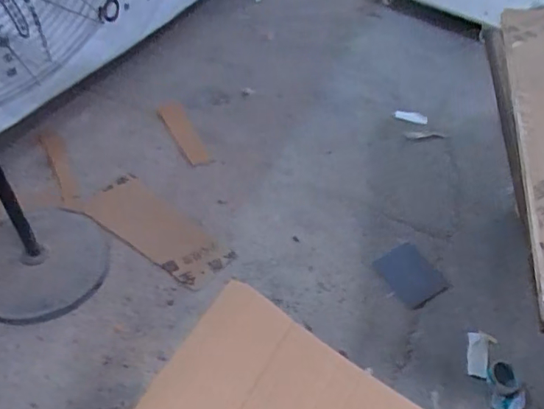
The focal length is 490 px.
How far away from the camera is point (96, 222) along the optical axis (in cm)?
149.7

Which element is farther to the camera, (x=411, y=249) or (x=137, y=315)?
(x=411, y=249)

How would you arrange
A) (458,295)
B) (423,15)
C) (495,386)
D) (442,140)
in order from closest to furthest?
(495,386) < (458,295) < (442,140) < (423,15)

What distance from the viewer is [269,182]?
1.698 m

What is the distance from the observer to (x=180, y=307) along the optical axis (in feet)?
4.510

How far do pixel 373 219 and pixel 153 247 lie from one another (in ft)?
2.283

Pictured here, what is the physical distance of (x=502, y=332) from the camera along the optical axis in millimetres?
1375

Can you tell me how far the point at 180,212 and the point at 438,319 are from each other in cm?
83.8

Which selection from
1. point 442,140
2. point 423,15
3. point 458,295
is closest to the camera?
point 458,295

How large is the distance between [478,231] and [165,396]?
55.88 inches

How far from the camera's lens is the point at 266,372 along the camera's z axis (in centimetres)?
48.0

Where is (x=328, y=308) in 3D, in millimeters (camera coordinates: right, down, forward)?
(166, 304, 1427)

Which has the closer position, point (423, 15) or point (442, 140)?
point (442, 140)

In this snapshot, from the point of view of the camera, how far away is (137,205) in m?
1.537

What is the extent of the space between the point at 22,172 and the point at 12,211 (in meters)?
0.385

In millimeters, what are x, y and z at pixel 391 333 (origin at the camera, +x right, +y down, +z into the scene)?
(340, 367, 1382)

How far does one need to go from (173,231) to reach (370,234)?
613 mm

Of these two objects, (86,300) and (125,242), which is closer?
(86,300)

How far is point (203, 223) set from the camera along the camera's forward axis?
61.07 inches

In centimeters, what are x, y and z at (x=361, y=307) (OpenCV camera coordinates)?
(26.3, 30.2, 142.5)

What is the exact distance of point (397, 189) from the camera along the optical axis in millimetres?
1719

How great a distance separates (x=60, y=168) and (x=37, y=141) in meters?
0.107

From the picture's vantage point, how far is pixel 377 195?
65.58 inches
